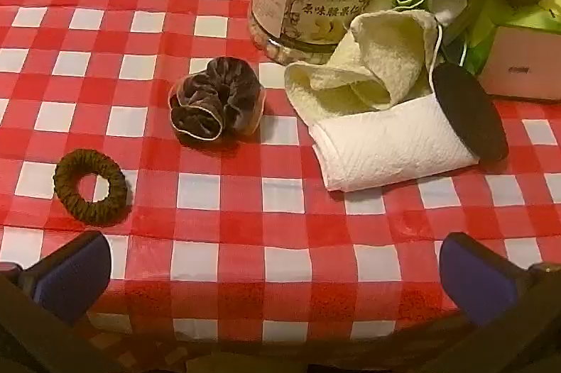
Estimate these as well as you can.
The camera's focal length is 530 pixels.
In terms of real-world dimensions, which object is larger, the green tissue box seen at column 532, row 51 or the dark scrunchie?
the green tissue box
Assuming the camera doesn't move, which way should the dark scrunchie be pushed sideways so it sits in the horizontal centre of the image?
right
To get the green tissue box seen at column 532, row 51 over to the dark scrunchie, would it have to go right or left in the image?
left
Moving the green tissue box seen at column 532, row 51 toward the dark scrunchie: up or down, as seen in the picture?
down
